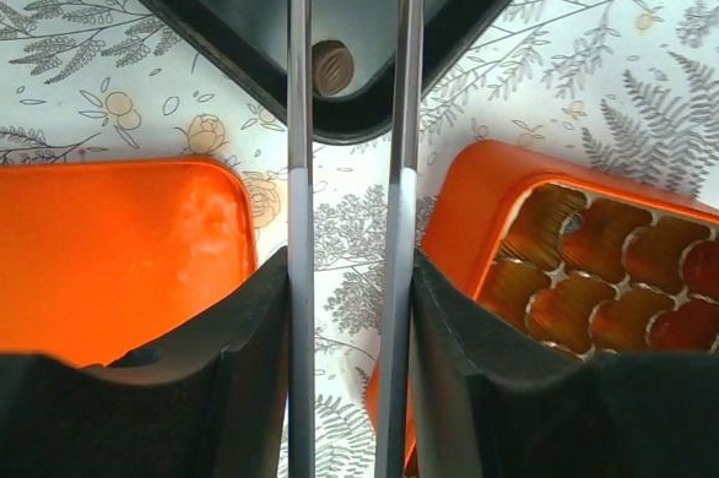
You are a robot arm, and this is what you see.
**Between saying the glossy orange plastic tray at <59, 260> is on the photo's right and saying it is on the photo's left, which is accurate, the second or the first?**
the second

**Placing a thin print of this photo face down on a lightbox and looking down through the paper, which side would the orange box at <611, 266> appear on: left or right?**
left

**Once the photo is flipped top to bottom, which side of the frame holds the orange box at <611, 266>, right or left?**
right

